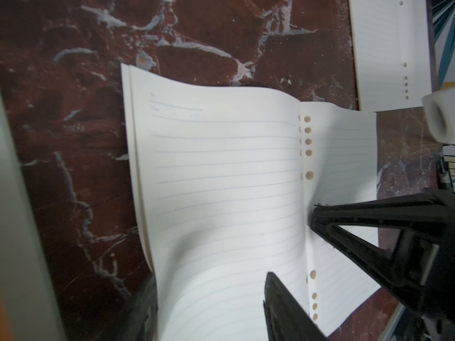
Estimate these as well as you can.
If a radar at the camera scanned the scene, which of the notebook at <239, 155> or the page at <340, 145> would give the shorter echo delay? the notebook
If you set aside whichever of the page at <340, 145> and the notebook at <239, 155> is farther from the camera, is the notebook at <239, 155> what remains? yes
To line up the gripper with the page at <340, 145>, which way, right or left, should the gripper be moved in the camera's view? right
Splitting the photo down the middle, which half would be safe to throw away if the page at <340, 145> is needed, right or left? left
